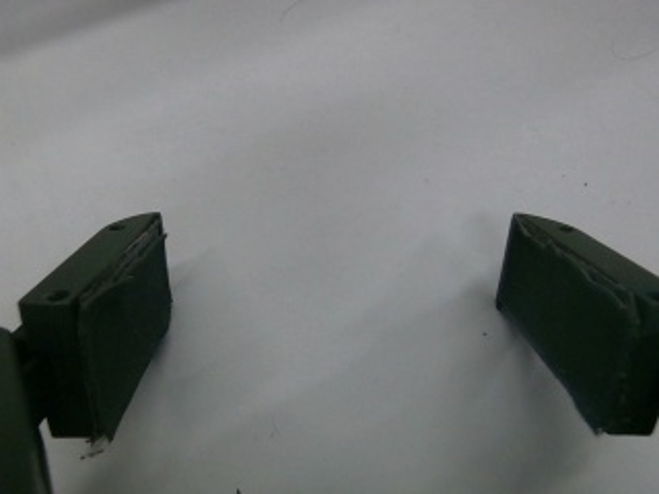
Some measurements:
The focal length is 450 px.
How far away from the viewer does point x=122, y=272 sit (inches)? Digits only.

2.9

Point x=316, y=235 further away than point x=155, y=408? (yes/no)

Yes

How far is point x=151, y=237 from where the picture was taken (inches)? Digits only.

3.4

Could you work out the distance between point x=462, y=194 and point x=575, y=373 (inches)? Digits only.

2.2

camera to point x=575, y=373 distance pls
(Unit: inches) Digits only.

3.1

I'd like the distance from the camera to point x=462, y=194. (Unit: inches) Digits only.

4.8

